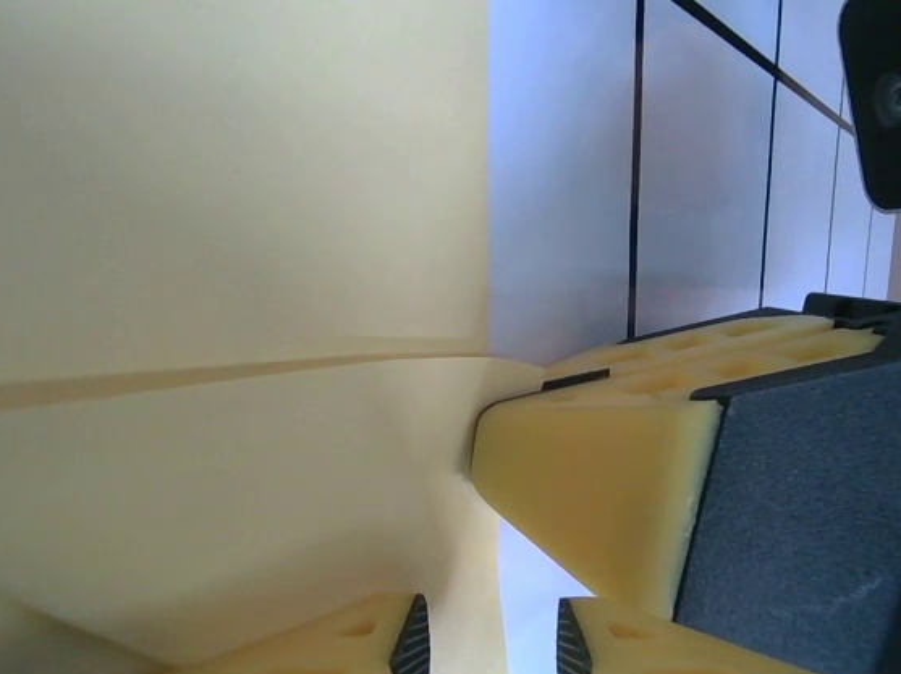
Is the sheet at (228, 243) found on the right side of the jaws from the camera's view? no
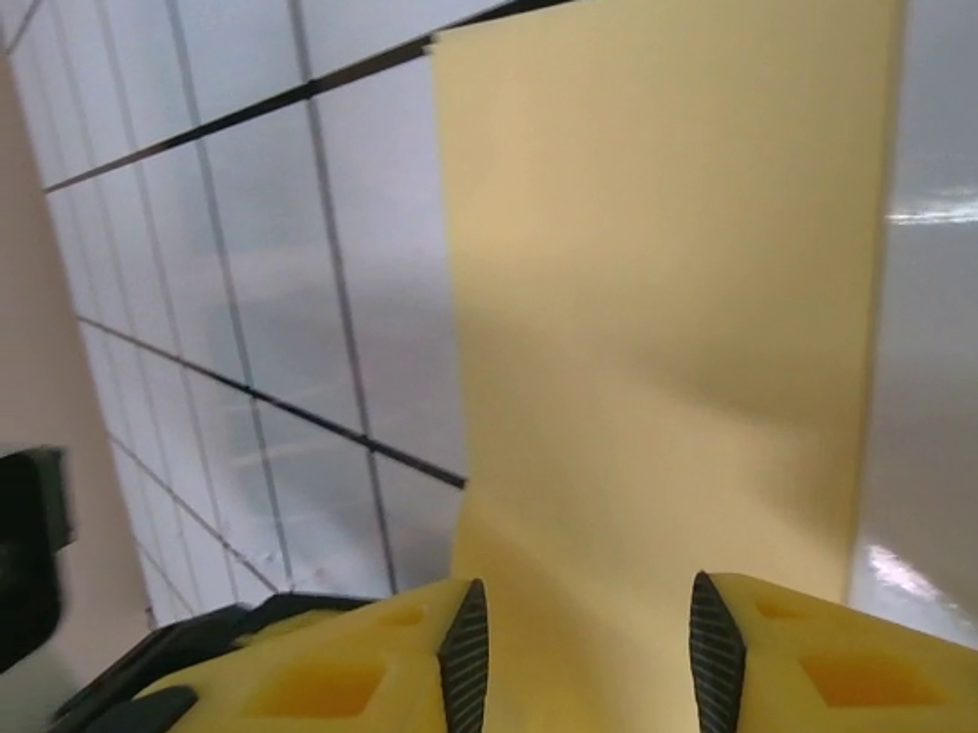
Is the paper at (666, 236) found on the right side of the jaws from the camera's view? yes
